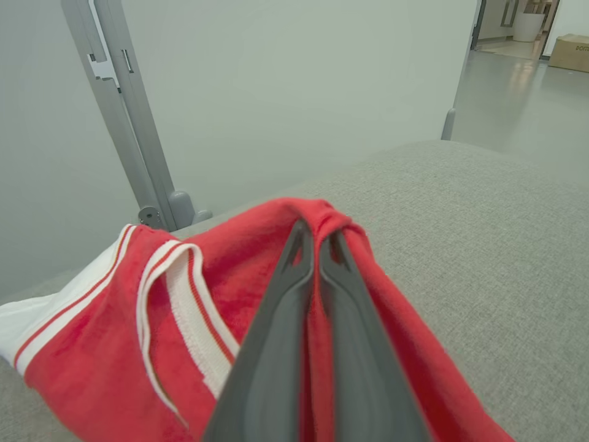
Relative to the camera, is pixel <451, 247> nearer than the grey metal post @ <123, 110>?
yes

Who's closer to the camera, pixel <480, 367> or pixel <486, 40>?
pixel <480, 367>

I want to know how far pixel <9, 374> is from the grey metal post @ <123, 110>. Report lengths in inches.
about 16.6 inches

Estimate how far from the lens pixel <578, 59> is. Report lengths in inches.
about 108.8 inches

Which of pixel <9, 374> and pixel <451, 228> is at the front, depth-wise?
pixel <9, 374>

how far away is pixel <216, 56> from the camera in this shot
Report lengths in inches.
about 20.8 inches

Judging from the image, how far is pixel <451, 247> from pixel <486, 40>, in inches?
about 185.6 inches

